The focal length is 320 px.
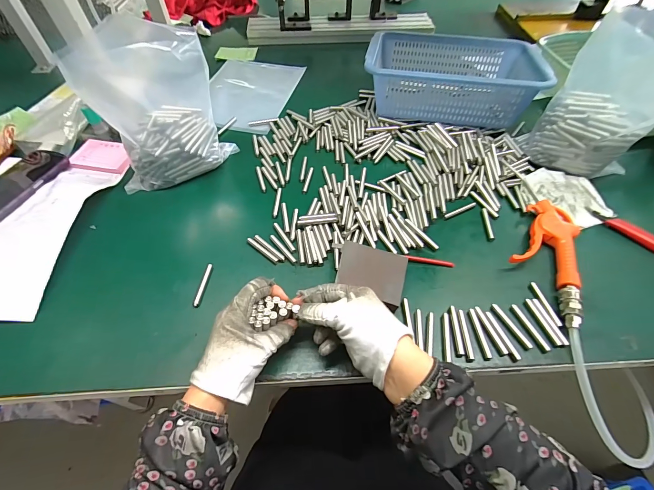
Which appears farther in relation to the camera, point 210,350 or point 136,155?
point 136,155

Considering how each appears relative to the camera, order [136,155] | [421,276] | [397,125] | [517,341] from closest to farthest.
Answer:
[517,341] → [421,276] → [136,155] → [397,125]

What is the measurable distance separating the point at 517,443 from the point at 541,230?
0.29 metres

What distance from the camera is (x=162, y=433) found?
261 millimetres

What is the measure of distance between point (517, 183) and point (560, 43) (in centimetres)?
38.8

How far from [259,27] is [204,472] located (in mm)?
943

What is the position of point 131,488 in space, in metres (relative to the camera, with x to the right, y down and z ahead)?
(-0.149, 0.186, 0.244)

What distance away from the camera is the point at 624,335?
14.04 inches

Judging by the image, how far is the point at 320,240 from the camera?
43.9 cm

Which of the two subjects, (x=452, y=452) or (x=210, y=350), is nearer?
(x=452, y=452)

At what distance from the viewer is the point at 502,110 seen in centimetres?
54.8

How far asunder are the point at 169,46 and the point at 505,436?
53.6 centimetres

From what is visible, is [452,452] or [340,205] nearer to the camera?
[452,452]

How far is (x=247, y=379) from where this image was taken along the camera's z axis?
29.4 cm

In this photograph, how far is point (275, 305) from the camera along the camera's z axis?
0.33 meters

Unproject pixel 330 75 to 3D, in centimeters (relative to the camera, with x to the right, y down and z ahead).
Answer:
(0.9, -46.0, 86.6)

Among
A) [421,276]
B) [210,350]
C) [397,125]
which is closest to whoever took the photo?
[210,350]

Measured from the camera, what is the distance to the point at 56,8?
16.39 inches

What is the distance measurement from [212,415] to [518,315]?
0.34 m

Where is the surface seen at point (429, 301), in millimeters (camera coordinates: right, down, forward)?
(123, 68, 384)

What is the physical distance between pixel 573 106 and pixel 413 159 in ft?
0.79

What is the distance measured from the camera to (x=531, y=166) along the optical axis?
1.730 feet

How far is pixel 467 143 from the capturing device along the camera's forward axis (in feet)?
1.77
